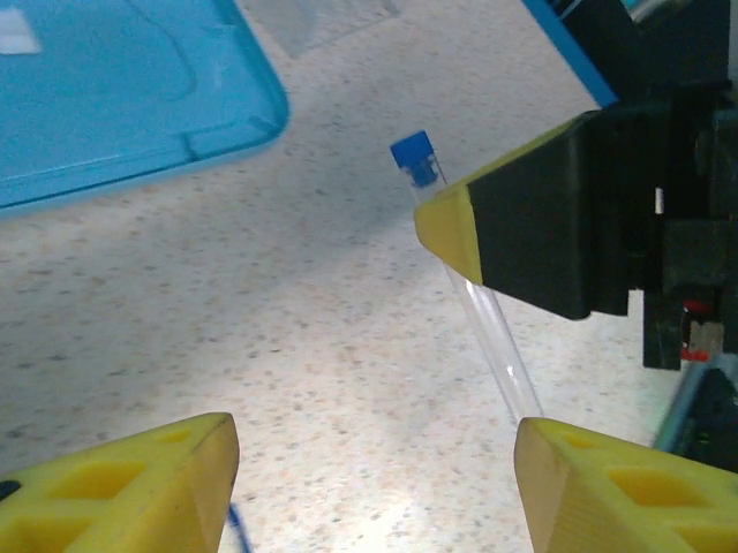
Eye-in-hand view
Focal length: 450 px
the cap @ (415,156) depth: 17.3 cm.
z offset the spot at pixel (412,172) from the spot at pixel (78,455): 10.3 cm.
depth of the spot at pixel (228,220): 24.4 cm.
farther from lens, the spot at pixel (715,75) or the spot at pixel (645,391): The spot at pixel (715,75).
